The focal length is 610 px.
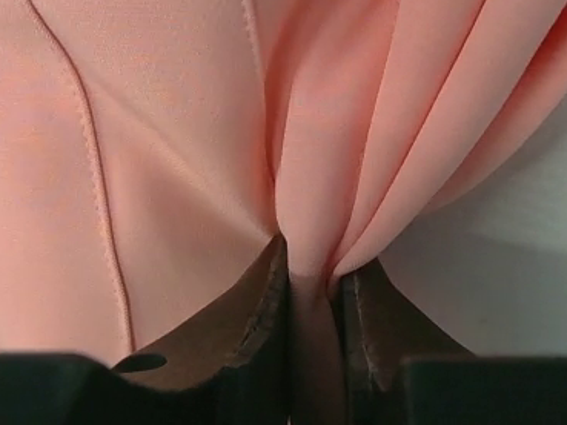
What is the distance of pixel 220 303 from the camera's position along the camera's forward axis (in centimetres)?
10.2

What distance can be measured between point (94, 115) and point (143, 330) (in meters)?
0.06

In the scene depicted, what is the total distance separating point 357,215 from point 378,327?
30mm

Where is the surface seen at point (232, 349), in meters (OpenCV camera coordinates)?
(-0.007, 0.018, 0.083)

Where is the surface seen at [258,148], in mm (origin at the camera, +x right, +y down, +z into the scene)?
(-5, -14, 131)

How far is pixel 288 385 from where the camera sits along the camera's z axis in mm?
115

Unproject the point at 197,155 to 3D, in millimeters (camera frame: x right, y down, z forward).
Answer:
(-18, -12, 134)

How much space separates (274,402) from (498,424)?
0.07 metres

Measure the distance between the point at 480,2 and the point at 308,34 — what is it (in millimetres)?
36

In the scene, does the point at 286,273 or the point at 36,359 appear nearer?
the point at 36,359

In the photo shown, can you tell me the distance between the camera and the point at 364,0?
0.12 meters

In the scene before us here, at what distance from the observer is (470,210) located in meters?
0.13

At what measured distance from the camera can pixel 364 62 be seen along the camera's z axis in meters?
0.12

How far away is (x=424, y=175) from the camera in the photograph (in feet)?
0.35

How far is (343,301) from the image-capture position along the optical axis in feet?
0.35

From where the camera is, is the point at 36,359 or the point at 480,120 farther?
the point at 480,120

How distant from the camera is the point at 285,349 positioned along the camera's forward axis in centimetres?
10.9

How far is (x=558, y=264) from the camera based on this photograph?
12.3 centimetres

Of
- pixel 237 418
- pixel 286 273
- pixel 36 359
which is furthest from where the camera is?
pixel 286 273

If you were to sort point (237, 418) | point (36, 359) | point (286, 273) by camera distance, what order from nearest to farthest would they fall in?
point (36, 359) < point (237, 418) < point (286, 273)

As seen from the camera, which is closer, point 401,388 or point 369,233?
point 401,388

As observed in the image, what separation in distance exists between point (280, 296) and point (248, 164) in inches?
1.43
